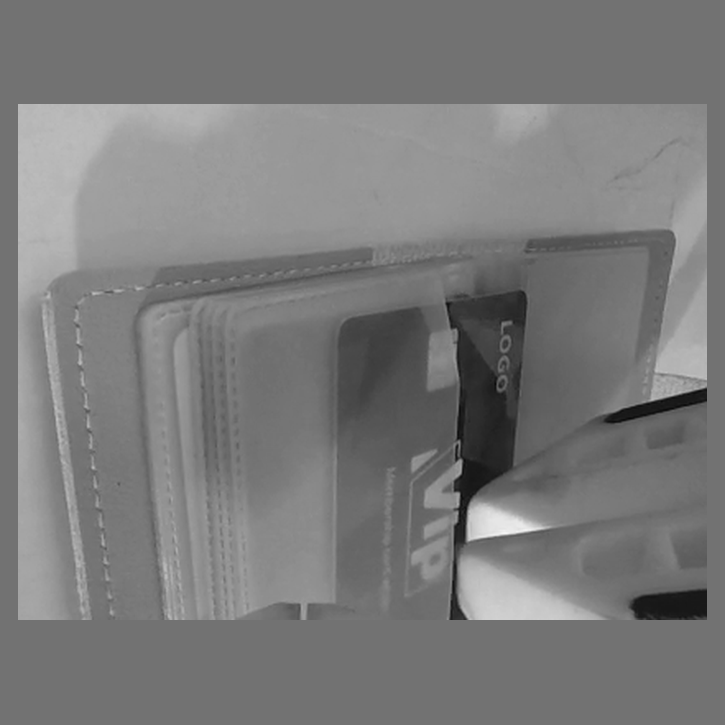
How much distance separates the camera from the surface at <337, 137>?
110 mm

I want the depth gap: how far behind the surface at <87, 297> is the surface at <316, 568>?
25 mm

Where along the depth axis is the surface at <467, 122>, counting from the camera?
132 mm

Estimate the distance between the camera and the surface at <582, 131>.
160 mm

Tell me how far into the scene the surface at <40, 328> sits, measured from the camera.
82 mm

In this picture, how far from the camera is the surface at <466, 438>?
130 mm

